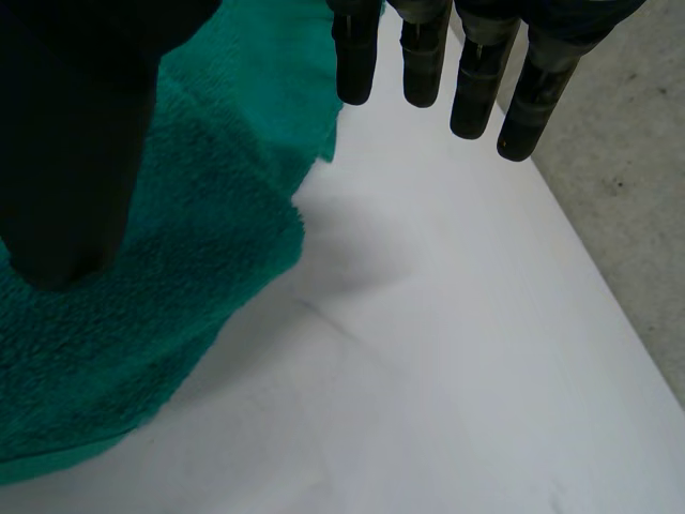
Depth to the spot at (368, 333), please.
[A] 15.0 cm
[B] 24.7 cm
[B] 24.7 cm
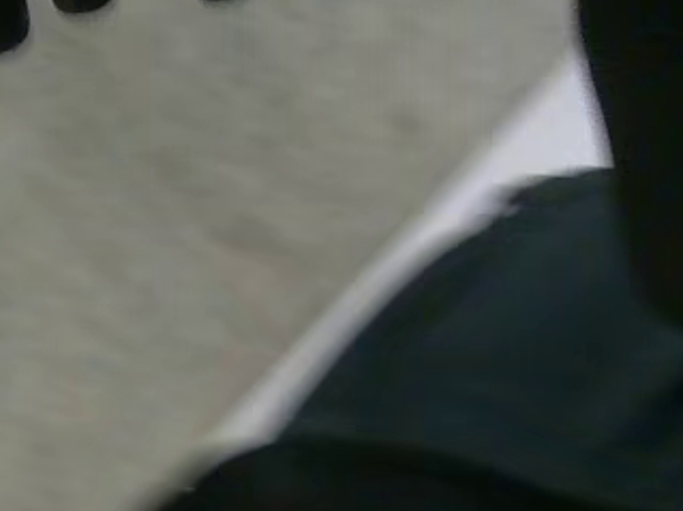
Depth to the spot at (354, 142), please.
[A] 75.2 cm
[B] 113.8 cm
[A] 75.2 cm
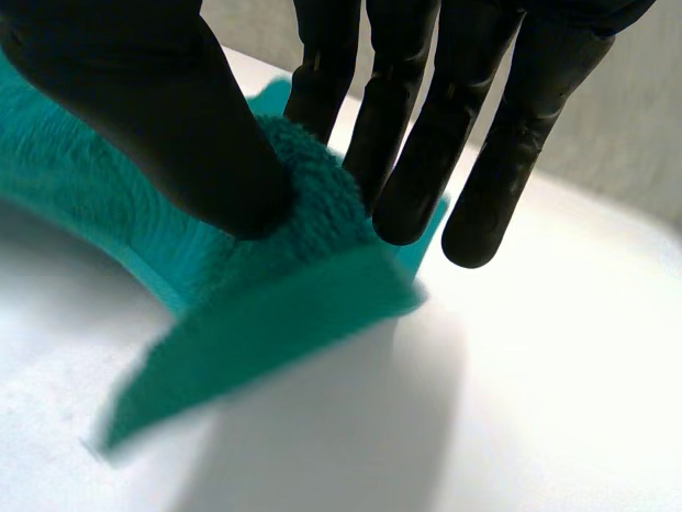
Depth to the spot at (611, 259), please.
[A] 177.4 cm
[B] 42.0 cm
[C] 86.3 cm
[B] 42.0 cm
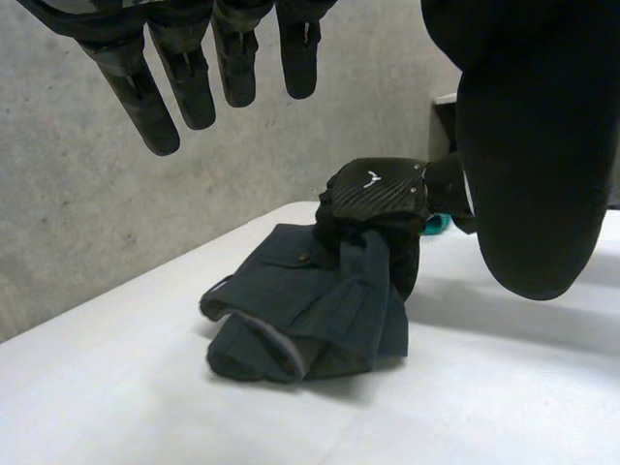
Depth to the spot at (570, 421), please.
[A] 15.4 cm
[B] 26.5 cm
[B] 26.5 cm
